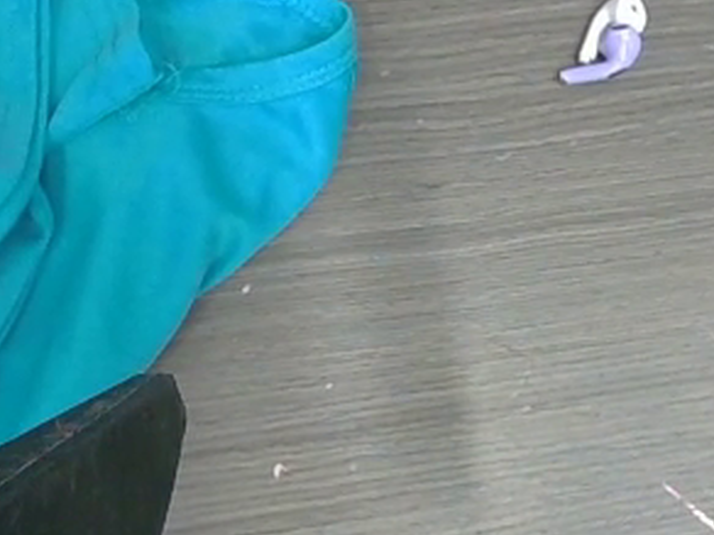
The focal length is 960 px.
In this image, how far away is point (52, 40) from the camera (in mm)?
340

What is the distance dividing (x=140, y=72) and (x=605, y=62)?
0.166 metres

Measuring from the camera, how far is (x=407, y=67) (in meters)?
0.359

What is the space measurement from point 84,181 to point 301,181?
70mm

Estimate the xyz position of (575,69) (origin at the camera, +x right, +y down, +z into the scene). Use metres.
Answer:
(0.083, -0.075, 0.356)

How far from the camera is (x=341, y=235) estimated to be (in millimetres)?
352

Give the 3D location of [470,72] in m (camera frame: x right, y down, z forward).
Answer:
(0.043, -0.073, 0.360)

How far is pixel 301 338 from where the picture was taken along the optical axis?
1.142ft

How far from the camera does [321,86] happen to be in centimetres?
33.2

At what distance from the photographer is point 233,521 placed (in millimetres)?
341

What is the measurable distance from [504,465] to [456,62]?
15.1 centimetres

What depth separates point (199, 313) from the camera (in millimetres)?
348

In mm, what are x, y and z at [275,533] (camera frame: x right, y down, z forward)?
(-28, 94, 341)

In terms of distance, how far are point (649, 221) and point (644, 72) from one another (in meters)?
0.058

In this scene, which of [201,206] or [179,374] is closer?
[201,206]

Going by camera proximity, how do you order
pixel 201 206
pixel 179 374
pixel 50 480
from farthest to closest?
pixel 179 374 → pixel 201 206 → pixel 50 480

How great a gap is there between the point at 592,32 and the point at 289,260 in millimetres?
142

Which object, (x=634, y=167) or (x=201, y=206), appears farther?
(x=634, y=167)

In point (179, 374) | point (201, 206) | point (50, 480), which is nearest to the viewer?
point (50, 480)

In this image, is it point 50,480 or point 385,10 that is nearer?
point 50,480

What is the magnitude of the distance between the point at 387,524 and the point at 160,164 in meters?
0.147

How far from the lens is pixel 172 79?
33.1 cm

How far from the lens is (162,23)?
13.78 inches
